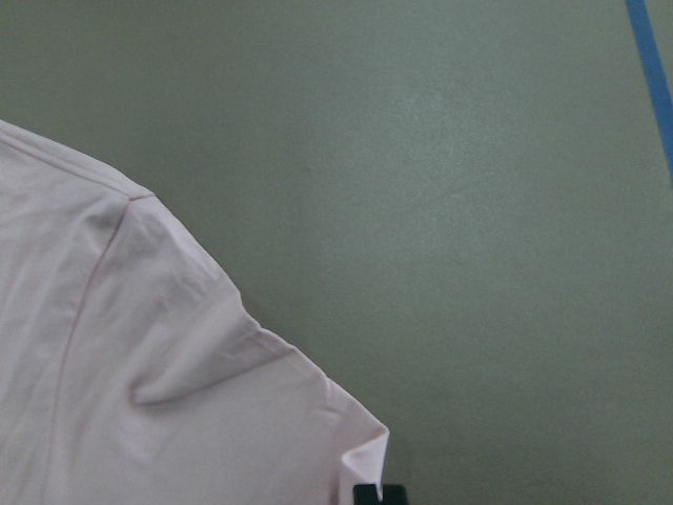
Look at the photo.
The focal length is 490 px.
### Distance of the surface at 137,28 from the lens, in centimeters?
Approx. 26.7 centimeters

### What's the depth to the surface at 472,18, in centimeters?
Approx. 26.3 centimeters

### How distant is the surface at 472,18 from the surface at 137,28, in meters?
Approx. 0.183 meters

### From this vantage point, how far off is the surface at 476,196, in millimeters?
Approx. 227 millimeters

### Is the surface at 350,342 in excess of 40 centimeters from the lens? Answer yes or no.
No

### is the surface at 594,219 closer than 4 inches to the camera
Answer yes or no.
No

